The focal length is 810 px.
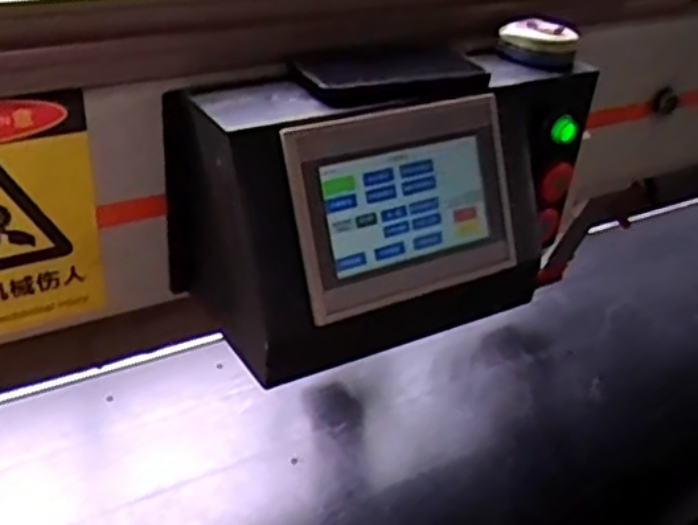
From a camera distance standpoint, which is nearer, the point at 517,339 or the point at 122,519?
the point at 122,519

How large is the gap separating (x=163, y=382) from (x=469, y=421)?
1.302ft

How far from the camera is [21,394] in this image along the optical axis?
3.219 ft

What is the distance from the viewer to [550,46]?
0.72 meters

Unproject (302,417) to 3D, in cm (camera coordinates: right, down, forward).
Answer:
(-5.7, 18.9, 98.5)

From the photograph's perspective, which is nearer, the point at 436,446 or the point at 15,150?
the point at 15,150

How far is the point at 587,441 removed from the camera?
1093 millimetres

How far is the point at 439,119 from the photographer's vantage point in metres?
0.64

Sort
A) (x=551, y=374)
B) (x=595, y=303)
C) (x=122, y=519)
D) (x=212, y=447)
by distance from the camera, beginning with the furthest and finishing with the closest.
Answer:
(x=595, y=303) → (x=551, y=374) → (x=212, y=447) → (x=122, y=519)

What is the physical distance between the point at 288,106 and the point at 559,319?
2.431 ft

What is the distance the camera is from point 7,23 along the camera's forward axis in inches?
23.82

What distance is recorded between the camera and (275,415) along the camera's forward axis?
0.97 metres

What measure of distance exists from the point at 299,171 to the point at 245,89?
0.09 m

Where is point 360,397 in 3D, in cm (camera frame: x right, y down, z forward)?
(1.5, 18.4, 110.2)

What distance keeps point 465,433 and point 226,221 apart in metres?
0.56

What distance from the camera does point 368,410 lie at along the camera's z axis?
3.554 ft

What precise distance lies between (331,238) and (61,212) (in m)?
0.21

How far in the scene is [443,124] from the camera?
2.116ft

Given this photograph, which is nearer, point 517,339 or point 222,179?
point 222,179

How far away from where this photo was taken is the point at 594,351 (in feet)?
4.00

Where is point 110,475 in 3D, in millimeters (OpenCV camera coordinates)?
(-267, 239, 894)

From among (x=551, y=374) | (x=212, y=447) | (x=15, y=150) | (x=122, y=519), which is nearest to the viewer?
(x=15, y=150)

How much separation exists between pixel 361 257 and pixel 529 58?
0.25 meters
